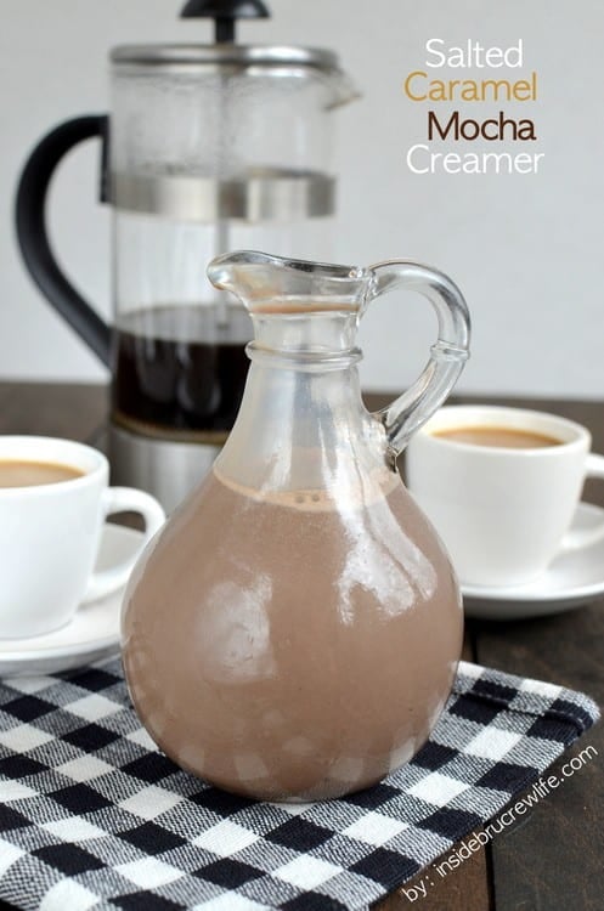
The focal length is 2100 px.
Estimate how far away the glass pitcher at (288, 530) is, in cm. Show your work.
Endpoints: (316, 264), (281, 803)
Actual span: about 13.4 cm
Apparent span = sqrt((316 - 281)^2 + (803 - 264)^2) = 540 px
Depth = focal length * actual span / apparent span = 2100 * 13.4 / 540 = 52.1 cm
